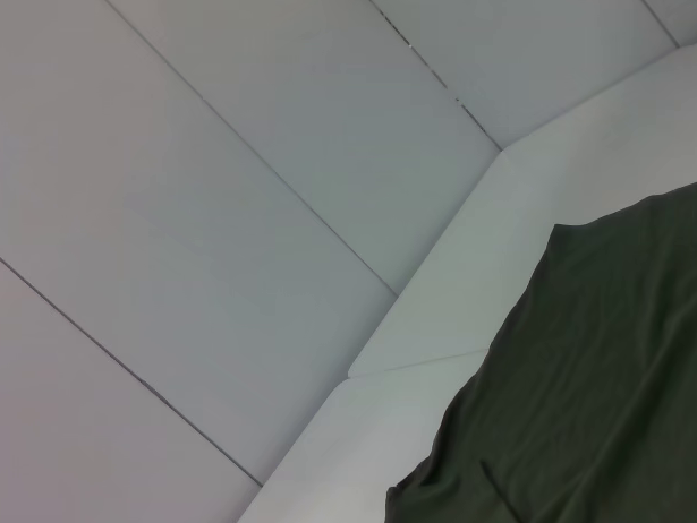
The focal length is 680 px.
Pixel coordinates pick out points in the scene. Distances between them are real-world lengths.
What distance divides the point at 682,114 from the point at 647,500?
1.893 feet

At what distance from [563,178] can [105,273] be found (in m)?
0.668

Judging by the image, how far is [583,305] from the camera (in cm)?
68.4

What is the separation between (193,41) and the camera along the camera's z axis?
1.125 m

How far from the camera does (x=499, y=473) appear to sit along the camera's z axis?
579 mm

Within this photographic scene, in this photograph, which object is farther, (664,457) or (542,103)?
(542,103)

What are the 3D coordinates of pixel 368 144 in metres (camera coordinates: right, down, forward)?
(0.037, -0.214, 1.252)

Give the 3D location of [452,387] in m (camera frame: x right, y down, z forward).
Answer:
(0.117, 0.142, 0.772)

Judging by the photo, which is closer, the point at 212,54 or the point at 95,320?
the point at 95,320

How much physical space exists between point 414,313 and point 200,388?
337 mm

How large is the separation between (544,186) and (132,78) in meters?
0.647

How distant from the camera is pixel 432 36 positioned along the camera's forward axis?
1293mm

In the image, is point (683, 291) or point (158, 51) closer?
point (683, 291)

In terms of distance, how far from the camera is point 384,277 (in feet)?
3.948

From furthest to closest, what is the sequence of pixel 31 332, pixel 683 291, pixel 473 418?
1. pixel 31 332
2. pixel 473 418
3. pixel 683 291

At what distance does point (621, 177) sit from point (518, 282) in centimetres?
18.3

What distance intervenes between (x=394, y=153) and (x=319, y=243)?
249 mm

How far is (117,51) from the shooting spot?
1056mm

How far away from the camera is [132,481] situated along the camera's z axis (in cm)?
92.9

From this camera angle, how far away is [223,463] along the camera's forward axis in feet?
3.260

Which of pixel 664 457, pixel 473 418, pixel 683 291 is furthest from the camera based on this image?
pixel 473 418

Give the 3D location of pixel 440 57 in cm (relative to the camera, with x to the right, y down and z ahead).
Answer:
(17.5, -39.0, 131.5)

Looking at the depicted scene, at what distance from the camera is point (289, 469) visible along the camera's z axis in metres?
0.972
